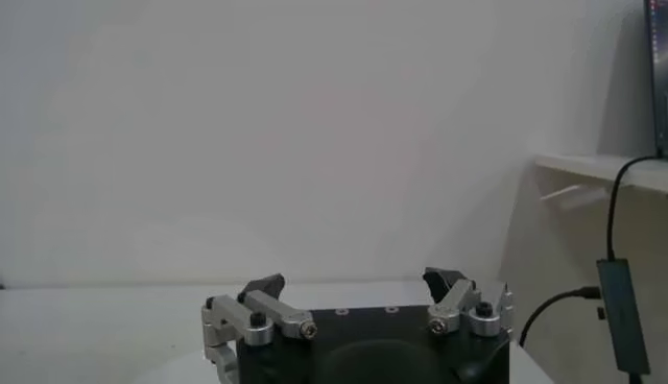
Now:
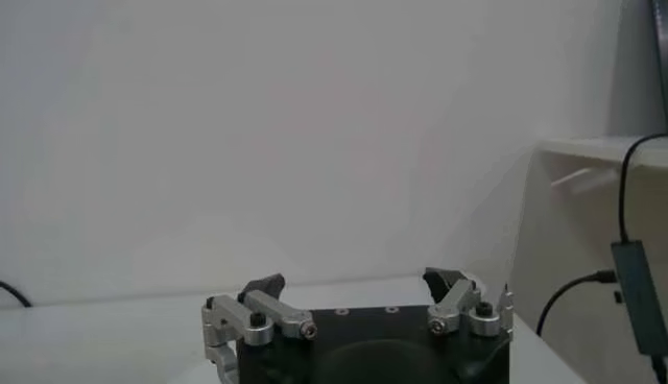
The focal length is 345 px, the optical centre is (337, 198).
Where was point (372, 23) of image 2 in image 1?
[376, 26]
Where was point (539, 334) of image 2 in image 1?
[522, 346]
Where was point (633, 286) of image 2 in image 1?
[616, 303]
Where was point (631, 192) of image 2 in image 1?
[619, 211]
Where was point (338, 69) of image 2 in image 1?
[340, 69]
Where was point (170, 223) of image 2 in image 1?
[158, 212]
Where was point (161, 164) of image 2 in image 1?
[153, 151]
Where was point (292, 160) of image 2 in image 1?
[287, 156]
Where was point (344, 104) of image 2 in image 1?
[344, 105]
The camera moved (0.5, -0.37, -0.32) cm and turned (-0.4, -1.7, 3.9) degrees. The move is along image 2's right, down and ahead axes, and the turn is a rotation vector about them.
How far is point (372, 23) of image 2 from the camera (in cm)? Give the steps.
In image 1: (376, 26)
Lens distortion: small
Without the rotation = (376, 26) rotated by (0.4, 1.7, -3.9) degrees = (375, 20)
Parallax in x = 375 - 372 = 3 px, too small to triangulate
Depth by eye ~ 49.4 cm
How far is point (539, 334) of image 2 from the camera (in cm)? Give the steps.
In image 1: (522, 346)
Lens distortion: small
Without the rotation = (522, 346) rotated by (0.4, 1.7, -3.9) degrees = (545, 332)
Parallax in x = 545 - 539 = 6 px, too small to triangulate
Depth by eye ~ 43.9 cm
